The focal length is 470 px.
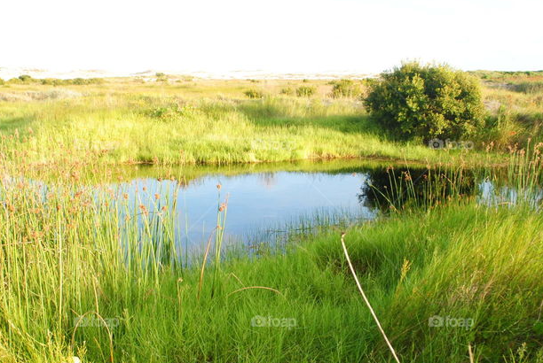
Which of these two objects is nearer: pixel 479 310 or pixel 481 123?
pixel 479 310

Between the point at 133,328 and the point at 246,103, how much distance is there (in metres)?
14.3

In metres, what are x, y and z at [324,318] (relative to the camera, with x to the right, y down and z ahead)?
(0.30, 0.78, 2.72)

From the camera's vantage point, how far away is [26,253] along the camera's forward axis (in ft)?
9.45

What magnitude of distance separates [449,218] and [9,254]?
391 cm

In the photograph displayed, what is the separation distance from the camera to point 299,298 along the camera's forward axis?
3197 mm

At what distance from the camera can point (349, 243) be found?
4.52 metres

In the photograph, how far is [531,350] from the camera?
8.53 ft

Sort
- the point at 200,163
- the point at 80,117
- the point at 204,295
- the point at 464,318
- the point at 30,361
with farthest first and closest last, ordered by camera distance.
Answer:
the point at 80,117, the point at 200,163, the point at 204,295, the point at 464,318, the point at 30,361

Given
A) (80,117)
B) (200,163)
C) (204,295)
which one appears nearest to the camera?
(204,295)

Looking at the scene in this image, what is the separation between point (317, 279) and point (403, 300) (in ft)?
3.17

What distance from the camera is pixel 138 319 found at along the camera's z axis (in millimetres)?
2585

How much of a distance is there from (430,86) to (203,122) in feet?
20.4

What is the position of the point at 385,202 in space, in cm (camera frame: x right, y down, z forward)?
(180, 32, 757)

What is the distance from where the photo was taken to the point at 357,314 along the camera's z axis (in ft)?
9.30

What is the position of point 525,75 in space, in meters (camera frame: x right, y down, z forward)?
(28.03, -11.76, 52.68)

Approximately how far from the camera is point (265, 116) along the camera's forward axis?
15.4 meters

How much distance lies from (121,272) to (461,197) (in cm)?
480

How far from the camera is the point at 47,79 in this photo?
53100 millimetres

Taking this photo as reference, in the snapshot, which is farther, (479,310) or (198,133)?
(198,133)

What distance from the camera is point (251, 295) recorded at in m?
3.19

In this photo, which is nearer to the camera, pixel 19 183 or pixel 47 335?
pixel 47 335

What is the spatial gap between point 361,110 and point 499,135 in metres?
4.84
